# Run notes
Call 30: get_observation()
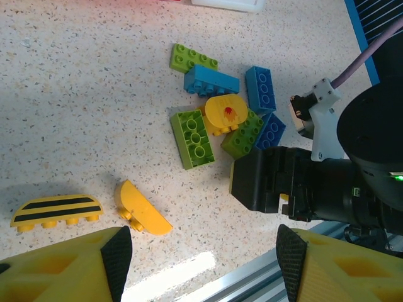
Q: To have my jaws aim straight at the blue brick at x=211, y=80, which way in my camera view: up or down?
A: Up.
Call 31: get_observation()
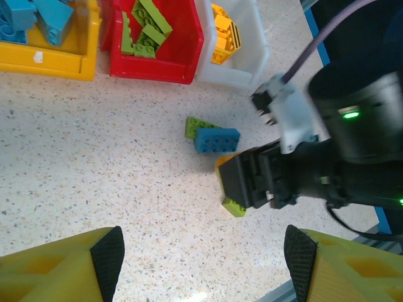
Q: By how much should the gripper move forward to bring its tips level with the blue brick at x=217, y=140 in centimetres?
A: 26.0 cm.
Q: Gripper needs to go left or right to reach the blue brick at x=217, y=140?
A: Right.
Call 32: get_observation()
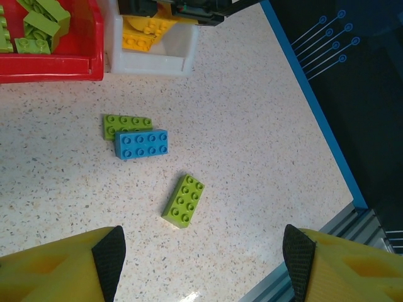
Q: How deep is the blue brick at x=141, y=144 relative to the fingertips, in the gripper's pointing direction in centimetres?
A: 20.5 cm.
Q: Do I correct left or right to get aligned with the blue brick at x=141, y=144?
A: Left.
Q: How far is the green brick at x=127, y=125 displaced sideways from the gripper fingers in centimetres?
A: 10.1 cm left.
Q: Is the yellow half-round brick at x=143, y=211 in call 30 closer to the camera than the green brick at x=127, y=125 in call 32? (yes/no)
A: Yes.
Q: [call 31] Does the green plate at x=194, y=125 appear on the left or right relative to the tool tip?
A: Left.
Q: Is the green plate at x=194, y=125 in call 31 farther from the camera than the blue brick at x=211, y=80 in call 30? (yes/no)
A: Yes.
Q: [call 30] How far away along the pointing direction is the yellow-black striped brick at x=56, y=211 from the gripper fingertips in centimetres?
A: 7.8 cm.
